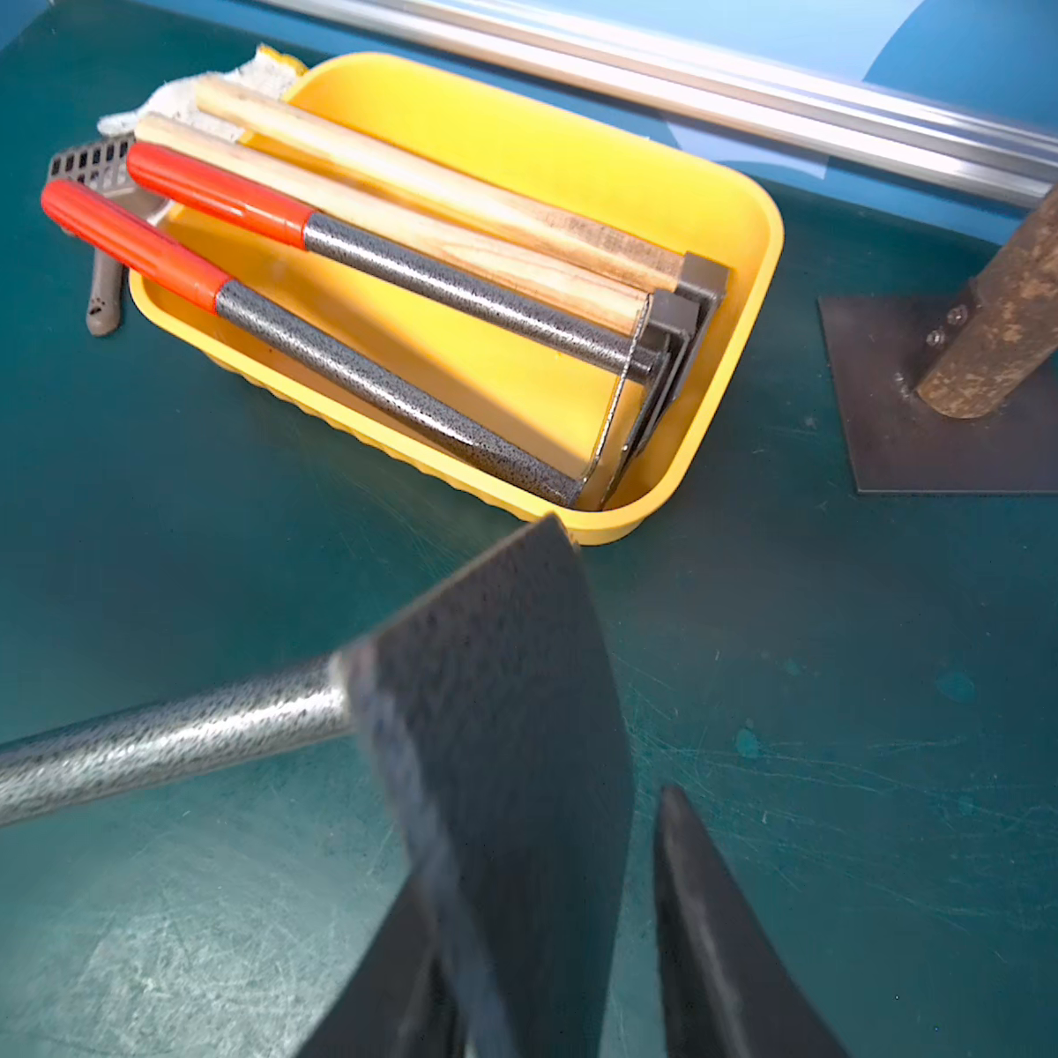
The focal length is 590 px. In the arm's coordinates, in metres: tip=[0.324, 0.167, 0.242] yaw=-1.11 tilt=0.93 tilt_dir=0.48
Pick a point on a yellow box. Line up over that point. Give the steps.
Yellow box: at (771, 248)
Going straight down, the gripper lands at: (570, 841)
Error right in the picture: about 0.118 m
Error up in the picture: about 0.292 m
Picture right, in the arm's axes = (cos(yaw), sin(yaw)) = (cos(-1.11), sin(-1.11)) = (0.445, -0.896)
Picture up, in the arm's axes = (-sin(yaw), cos(yaw)) = (0.896, 0.445)
Move = error right * picture right + error up * picture up = 0.118 * (0.445, -0.896) + 0.292 * (0.896, 0.445) = (0.314, 0.024) m
New position = tip + move = (0.324, 0.167) + (0.314, 0.024) = (0.638, 0.191) m
Length of the move = sqrt(0.314^2 + 0.024^2) = 0.315 m
Lined up already (within 0.02 m)? 0.315 >= 0.02, so no
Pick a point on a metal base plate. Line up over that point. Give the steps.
Metal base plate: at (989, 458)
Going straight down, the gripper lands at: (570, 841)
Error right in the picture: about 0.265 m
Error up in the picture: about 0.202 m
Picture right, in the arm's axes = (cos(yaw), sin(yaw)) = (cos(-1.11), sin(-1.11)) = (0.445, -0.896)
Picture up, in the arm's axes = (-sin(yaw), cos(yaw)) = (0.896, 0.445)
Move = error right * picture right + error up * picture up = 0.265 * (0.445, -0.896) + 0.202 * (0.896, 0.445) = (0.299, -0.148) m
New position = tip + move = (0.324, 0.167) + (0.299, -0.148) = (0.623, 0.019) m
Length of the move = sqrt(0.299^2 + (-0.148)^2) = 0.334 m
Lined up already (within 0.02 m)? 0.334 >= 0.02, so no
